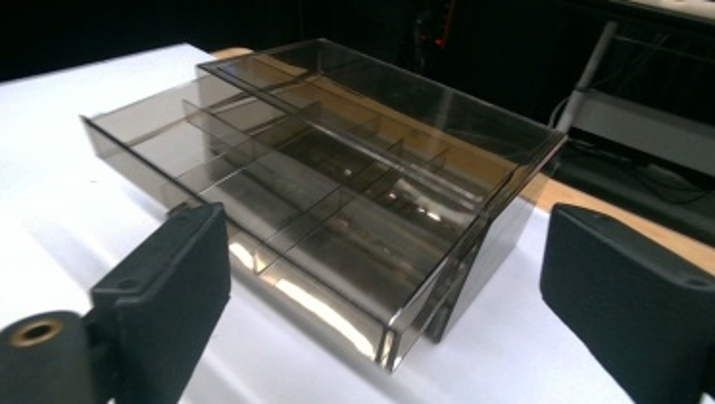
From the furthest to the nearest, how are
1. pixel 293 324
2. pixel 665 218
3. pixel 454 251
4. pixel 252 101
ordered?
pixel 665 218 → pixel 252 101 → pixel 293 324 → pixel 454 251

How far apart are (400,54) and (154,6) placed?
3.227 ft

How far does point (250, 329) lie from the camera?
0.829 ft

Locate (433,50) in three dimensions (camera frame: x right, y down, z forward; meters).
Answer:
(0.337, -0.672, 1.862)

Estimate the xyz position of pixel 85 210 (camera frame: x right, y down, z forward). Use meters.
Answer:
(-0.209, 0.007, 0.315)

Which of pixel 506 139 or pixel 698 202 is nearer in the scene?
pixel 506 139

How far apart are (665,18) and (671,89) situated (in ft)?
2.537

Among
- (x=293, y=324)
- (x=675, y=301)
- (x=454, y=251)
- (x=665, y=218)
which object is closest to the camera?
(x=675, y=301)

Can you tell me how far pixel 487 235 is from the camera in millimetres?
212

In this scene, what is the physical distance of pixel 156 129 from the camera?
296 millimetres

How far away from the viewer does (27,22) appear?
0.939 metres

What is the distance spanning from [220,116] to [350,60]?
0.129 m

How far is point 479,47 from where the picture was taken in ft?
5.730

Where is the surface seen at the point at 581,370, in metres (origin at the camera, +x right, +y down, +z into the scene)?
(0.139, 0.105, 0.262)

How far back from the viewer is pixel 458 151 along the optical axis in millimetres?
346

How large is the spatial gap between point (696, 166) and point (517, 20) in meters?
0.829

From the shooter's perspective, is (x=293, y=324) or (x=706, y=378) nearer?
(x=706, y=378)

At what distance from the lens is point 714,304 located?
62 mm

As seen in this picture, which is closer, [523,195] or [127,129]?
[523,195]

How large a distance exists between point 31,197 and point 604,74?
174.5 centimetres

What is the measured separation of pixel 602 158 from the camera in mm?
1977

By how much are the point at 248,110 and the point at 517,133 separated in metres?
0.196

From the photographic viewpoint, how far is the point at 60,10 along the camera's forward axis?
995 millimetres
